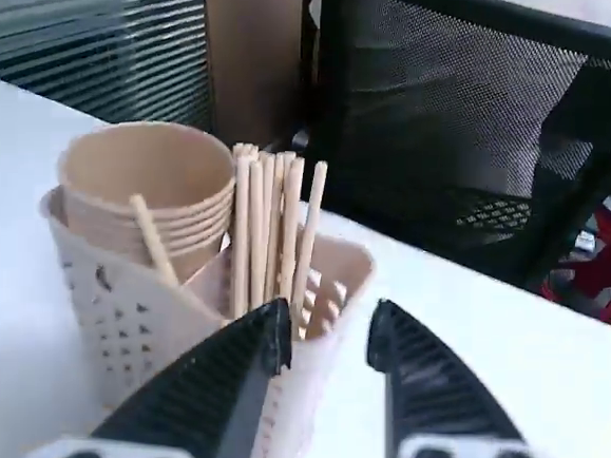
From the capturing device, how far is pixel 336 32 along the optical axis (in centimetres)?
71.6

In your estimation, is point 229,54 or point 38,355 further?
point 229,54

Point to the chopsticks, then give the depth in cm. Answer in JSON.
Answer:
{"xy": [268, 225], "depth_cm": 23.2}

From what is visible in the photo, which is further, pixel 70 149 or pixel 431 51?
pixel 431 51

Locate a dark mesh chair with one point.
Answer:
[474, 120]

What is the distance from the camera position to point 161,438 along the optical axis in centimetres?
8.2

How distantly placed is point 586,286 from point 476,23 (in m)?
1.212

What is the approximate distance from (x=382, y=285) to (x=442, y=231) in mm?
431

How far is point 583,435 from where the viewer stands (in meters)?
0.345

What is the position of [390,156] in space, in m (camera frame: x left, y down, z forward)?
(-0.142, -0.120, 0.790)

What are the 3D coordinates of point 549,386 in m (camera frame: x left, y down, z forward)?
(-0.195, 0.126, 0.375)

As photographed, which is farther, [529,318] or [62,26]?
[62,26]

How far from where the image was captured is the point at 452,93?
685 millimetres

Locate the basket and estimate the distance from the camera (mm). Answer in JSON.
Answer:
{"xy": [106, 300], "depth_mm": 224}

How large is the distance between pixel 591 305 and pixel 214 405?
1685mm

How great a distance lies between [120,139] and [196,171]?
39mm

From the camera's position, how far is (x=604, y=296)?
144.7cm

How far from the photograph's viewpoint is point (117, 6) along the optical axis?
0.925 m

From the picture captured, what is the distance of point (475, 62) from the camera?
64.3 cm

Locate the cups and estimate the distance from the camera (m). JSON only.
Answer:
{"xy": [148, 184], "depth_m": 0.255}

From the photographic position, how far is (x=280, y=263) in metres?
0.241
